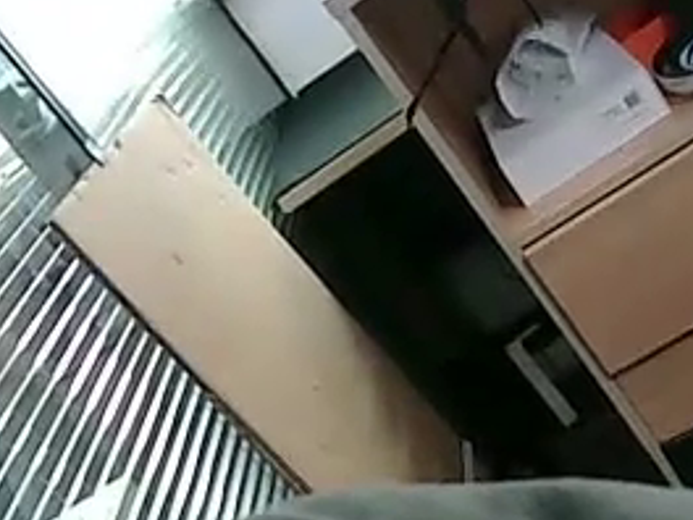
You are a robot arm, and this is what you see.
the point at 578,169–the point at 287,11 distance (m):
1.10
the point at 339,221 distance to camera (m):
2.16
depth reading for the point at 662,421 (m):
1.78
